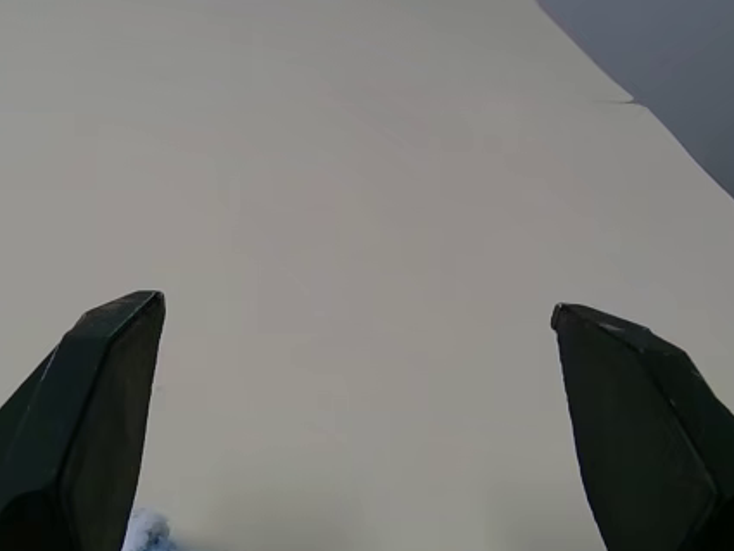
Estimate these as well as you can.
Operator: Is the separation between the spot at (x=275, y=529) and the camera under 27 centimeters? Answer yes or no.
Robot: Yes.
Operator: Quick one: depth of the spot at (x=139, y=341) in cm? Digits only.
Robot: 10.0
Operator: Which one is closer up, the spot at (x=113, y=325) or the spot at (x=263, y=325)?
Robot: spot at (x=113, y=325)
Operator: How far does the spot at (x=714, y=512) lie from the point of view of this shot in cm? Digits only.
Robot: 7.8
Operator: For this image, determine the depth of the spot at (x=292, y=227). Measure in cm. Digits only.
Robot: 30.3
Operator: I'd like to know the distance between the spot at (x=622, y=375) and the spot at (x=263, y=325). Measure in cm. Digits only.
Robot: 16.7
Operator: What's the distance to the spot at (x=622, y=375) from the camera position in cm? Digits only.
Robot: 10.2
